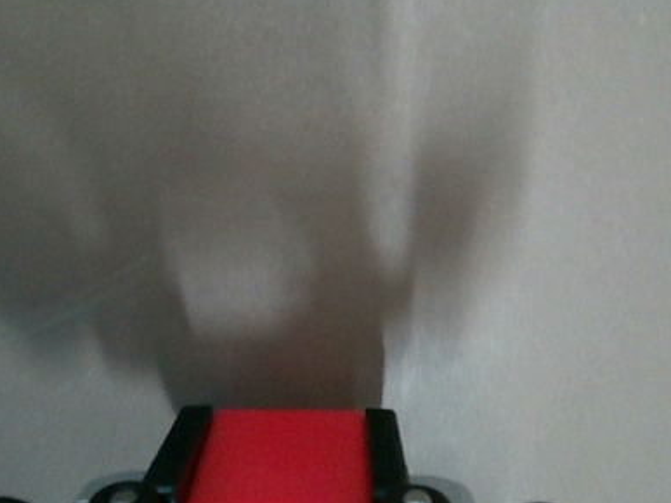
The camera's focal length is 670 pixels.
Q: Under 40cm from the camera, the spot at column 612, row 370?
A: Yes
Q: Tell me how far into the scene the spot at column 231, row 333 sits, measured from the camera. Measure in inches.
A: Approximately 6.6in.
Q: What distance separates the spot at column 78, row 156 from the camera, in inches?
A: 5.8in.
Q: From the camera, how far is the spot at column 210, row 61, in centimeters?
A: It's about 14.2cm away.
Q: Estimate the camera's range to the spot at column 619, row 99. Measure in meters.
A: It's about 0.150m away.
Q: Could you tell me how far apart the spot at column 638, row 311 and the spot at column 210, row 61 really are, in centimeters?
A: Around 12.1cm.
